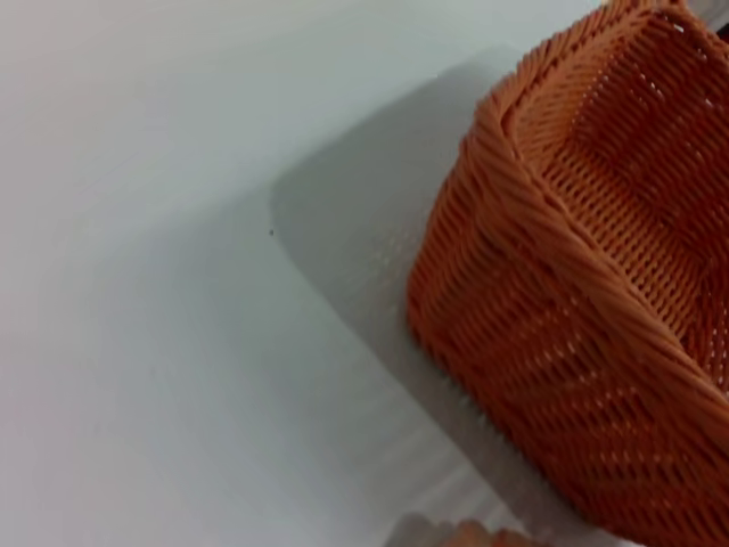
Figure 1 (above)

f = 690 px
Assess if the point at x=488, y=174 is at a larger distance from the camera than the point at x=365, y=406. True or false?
False.

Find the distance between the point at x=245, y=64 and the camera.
Approximately 12.2 inches.

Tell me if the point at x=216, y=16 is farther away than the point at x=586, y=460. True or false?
True.

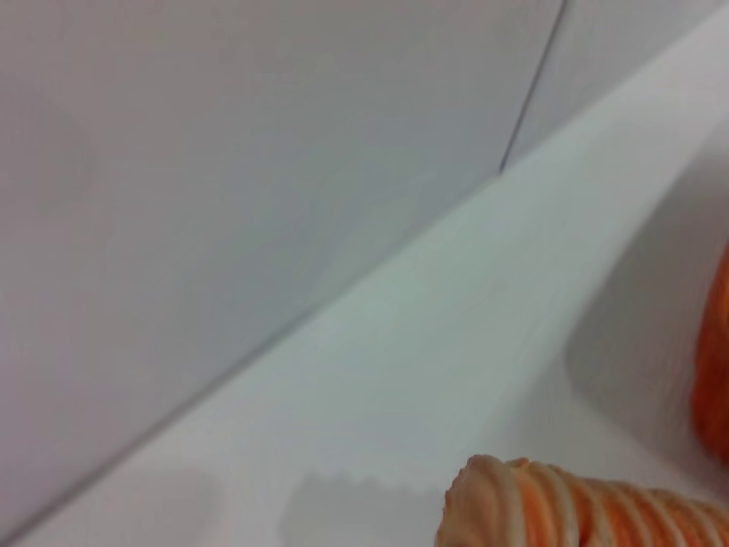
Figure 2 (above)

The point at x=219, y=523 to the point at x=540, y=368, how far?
Approximately 7.1 inches.

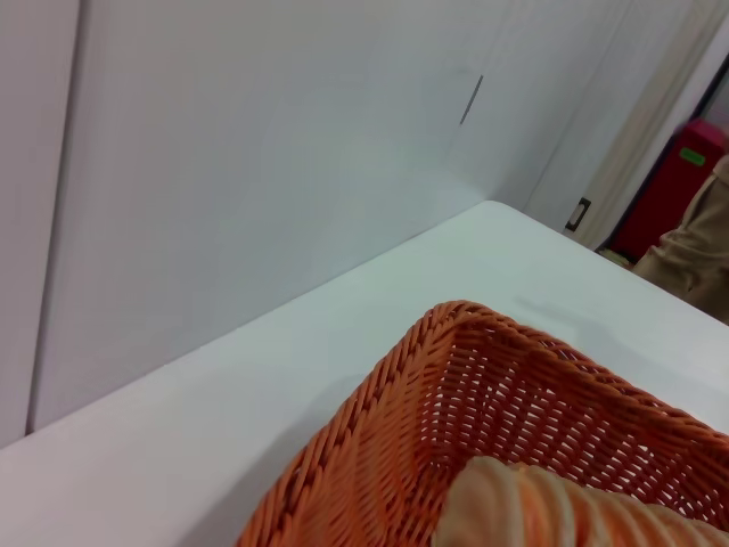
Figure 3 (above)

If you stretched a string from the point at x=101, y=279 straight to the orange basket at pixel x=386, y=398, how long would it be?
Approximately 5.4 inches.

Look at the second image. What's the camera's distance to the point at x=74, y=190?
Approximately 7.8 inches.

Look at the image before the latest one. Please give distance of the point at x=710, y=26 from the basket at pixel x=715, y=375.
Approximately 13.8 inches.

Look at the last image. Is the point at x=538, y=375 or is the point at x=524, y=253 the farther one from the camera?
The point at x=524, y=253.

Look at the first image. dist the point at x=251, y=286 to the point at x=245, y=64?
Approximately 4.5 inches.

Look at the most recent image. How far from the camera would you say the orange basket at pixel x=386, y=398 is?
Approximately 12.1 inches.

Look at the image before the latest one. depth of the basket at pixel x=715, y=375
Approximately 12.7 inches.

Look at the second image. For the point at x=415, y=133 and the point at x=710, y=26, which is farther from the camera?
The point at x=710, y=26.

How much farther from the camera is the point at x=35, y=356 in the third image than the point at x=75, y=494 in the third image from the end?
4.4 inches.

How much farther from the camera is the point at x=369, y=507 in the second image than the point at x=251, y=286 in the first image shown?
2.8 inches.

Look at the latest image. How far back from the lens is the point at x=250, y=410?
Approximately 15.2 inches.

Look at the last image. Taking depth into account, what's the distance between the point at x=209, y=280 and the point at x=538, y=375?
Approximately 7.3 inches.

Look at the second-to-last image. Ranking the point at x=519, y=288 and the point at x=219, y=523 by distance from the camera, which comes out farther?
The point at x=519, y=288.

